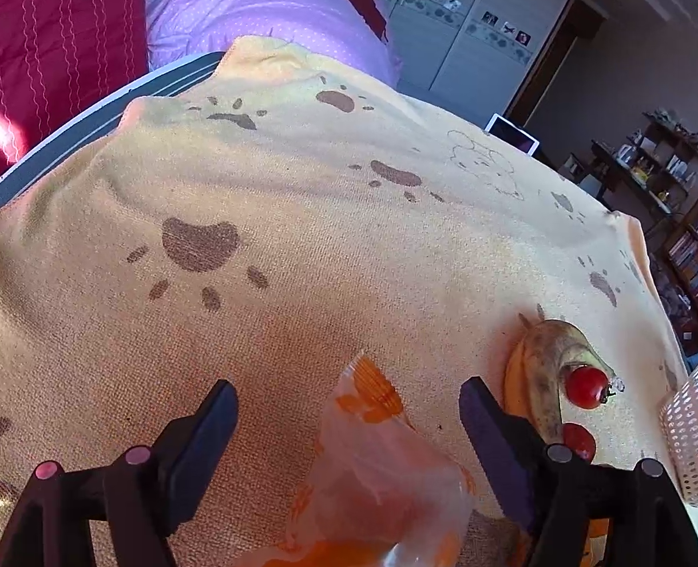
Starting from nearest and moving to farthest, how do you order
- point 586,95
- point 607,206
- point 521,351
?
point 521,351, point 607,206, point 586,95

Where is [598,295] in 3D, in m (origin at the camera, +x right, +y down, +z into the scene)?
(0.242, 0.011, 0.280)

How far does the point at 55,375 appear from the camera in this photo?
10.0cm

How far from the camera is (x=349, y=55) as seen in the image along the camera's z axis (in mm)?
801

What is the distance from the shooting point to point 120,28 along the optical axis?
0.56 m

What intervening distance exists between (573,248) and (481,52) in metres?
3.58

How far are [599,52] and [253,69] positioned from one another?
5.18 metres

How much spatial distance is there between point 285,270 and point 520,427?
0.430 ft

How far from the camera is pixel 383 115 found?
0.35 metres

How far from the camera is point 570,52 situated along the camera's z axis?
3.70 meters

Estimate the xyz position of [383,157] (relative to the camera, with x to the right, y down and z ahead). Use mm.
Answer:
(29, -106, 284)

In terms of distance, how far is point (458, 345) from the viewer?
0.606ft

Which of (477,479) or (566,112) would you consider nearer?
(477,479)

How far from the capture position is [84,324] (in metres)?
0.12

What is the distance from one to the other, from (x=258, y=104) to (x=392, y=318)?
23.3cm

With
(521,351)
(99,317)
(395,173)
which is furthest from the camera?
(395,173)

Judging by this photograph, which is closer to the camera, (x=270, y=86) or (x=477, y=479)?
(x=477, y=479)

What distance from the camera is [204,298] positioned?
5.91 inches

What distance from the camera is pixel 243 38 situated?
0.993ft

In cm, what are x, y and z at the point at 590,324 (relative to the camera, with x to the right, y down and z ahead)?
(20.6, 3.4, 24.9)

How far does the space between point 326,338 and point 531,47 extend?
12.938 ft

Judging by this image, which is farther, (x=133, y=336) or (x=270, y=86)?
(x=270, y=86)

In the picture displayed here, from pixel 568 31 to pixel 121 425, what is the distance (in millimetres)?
6198
